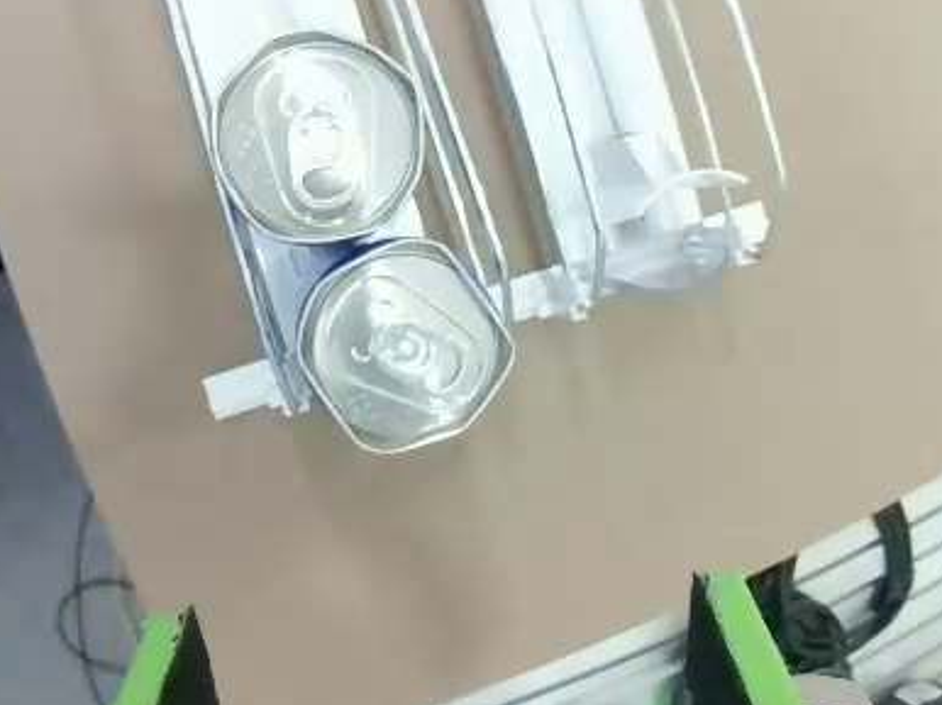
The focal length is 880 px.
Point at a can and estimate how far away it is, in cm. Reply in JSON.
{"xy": [320, 120], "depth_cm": 20.1}
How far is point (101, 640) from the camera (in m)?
1.284
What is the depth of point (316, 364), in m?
0.211
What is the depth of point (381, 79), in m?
0.203
